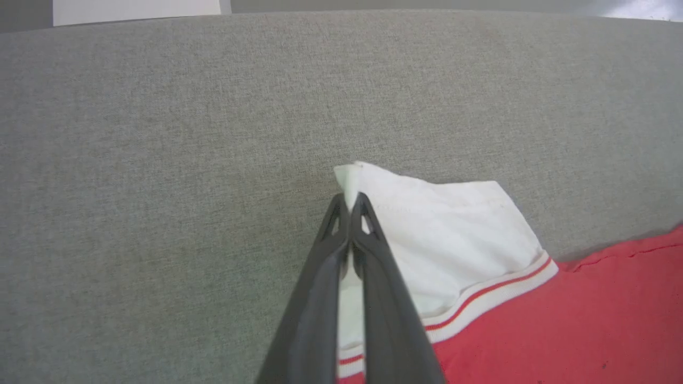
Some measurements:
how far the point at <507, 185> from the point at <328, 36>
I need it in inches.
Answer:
approx 6.0 in
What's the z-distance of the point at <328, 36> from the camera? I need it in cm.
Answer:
Maybe 16.6 cm.
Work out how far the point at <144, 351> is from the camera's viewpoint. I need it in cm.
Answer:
Estimated at 12.3 cm.
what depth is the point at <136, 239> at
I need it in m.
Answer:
Looks like 0.128 m.
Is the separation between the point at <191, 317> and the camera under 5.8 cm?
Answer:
No
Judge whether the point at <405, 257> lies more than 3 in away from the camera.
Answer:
Yes
